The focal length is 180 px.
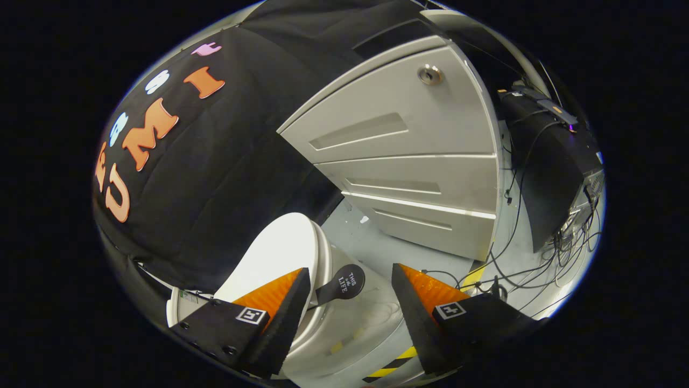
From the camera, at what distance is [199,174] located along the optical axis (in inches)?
18.90
